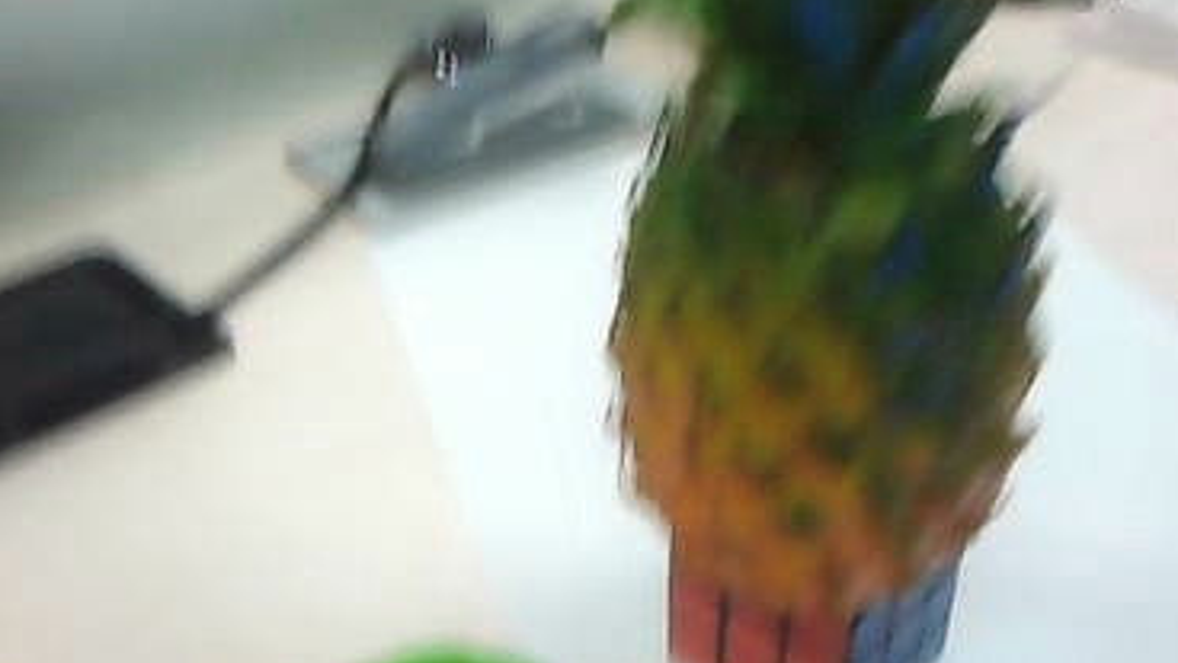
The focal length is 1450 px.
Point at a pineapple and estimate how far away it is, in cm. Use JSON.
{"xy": [821, 328], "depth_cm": 29.9}
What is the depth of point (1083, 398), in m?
0.517
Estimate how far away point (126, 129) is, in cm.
66.5
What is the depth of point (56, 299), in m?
0.584
